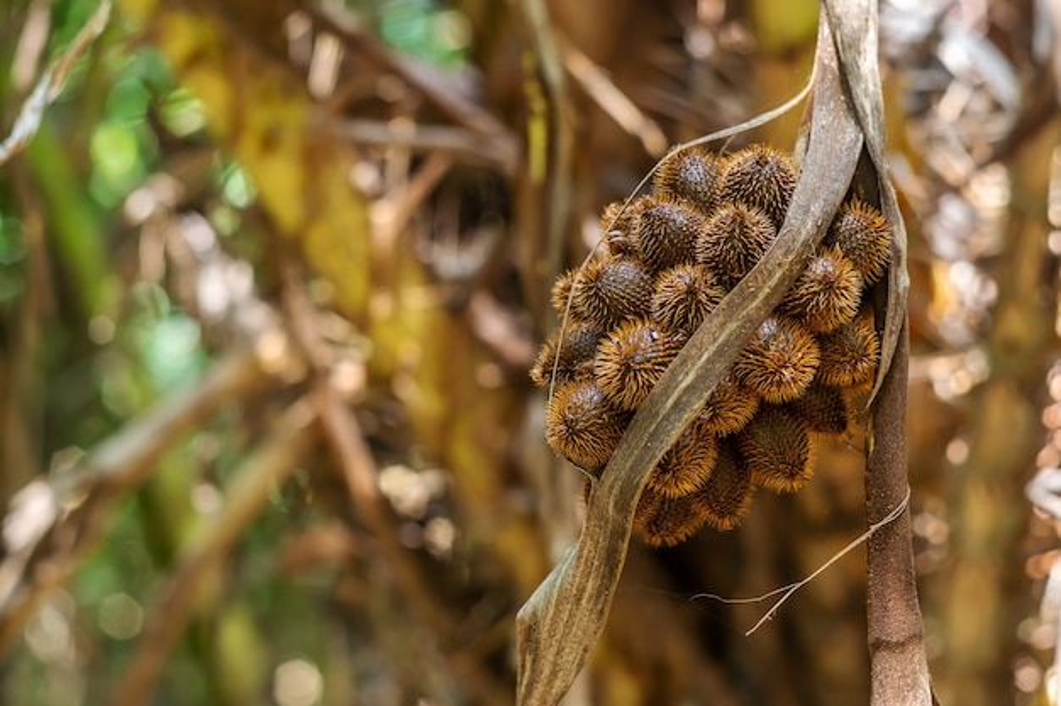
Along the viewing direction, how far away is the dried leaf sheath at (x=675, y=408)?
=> 950mm.
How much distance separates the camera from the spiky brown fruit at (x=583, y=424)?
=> 993mm.
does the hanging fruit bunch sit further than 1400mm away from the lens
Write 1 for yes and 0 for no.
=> 0
